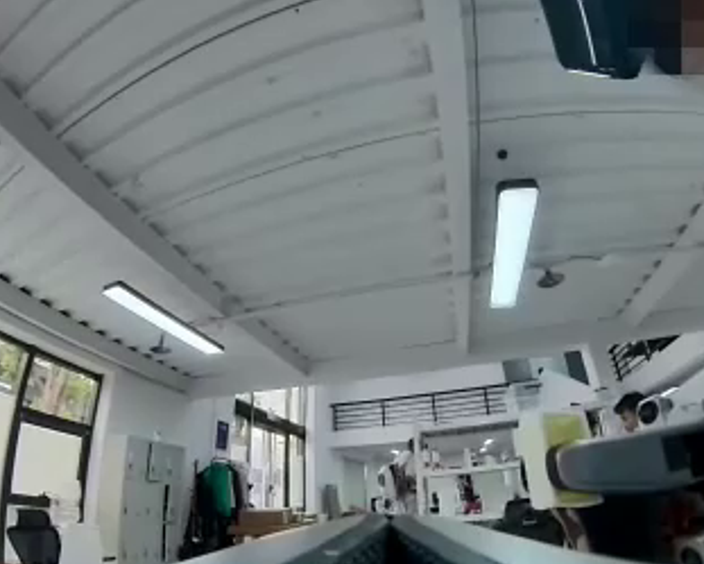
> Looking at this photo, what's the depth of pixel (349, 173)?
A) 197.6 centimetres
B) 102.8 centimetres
A)
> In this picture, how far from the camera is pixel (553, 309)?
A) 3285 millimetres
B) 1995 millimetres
A)
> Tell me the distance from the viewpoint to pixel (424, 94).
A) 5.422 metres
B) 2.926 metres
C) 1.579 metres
C)
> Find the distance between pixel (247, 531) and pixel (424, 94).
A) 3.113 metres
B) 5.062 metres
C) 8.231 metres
B)
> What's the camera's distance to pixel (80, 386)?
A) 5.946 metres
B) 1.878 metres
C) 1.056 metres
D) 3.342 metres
D)
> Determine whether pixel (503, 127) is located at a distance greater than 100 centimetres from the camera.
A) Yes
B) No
A)
